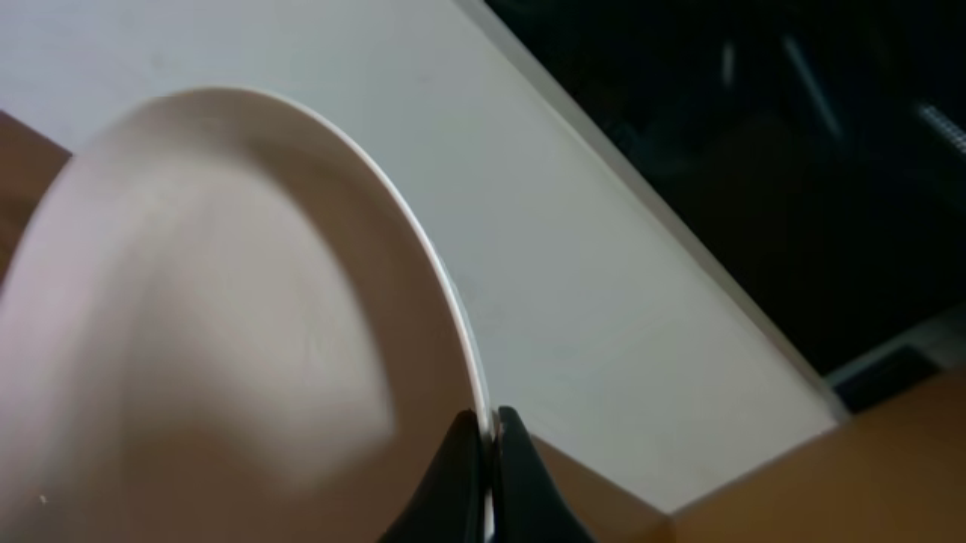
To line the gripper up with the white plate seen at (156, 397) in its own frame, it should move 3.7 in to the left and 0.8 in down.
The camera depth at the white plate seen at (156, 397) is 5.5 in.
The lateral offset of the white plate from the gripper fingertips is 3.7 in to the left.
